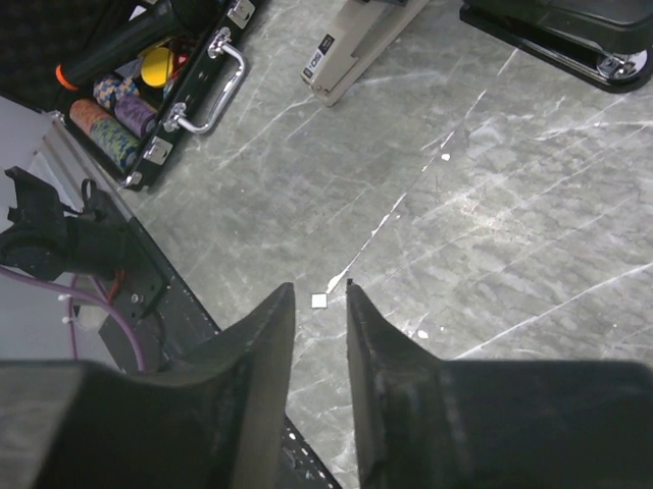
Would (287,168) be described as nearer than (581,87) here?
No

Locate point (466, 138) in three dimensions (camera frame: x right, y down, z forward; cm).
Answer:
(10.6, -8.4, 31.9)

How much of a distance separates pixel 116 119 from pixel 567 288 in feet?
1.73

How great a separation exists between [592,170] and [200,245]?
36.3 cm

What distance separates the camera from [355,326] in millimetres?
102

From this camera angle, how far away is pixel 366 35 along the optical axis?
0.35 metres

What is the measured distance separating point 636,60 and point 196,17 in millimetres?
403

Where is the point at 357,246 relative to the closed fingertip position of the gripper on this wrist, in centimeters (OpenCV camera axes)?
(2.6, -1.5, 19.6)

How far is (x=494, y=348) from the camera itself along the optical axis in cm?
28.1

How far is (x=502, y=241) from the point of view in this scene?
29.2 cm

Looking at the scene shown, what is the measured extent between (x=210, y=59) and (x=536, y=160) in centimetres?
35.5

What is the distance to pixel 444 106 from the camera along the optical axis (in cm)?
33.4

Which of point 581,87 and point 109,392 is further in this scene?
point 581,87

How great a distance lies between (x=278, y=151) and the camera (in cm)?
40.8

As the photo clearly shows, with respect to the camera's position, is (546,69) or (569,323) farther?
(546,69)

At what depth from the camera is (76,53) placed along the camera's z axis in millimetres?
543

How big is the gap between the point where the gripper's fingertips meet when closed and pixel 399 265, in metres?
0.18

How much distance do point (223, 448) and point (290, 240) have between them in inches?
12.66

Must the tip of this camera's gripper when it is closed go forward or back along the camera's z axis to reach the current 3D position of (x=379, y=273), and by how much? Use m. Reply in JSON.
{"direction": "forward", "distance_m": 0.182}

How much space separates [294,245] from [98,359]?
11.42 inches

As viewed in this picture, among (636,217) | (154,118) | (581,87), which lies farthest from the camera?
(154,118)

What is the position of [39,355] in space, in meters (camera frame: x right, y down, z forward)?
(-0.388, 0.148, 0.522)

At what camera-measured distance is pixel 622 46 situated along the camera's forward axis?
0.24m

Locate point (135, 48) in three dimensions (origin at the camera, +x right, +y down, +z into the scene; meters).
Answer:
(-0.234, -0.229, 0.467)

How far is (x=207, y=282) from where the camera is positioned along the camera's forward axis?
0.42 meters

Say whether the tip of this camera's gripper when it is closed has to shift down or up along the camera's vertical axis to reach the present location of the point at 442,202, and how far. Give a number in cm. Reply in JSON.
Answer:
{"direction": "up", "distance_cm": 5.1}

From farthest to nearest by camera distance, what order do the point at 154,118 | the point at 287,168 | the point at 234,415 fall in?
the point at 154,118 → the point at 287,168 → the point at 234,415
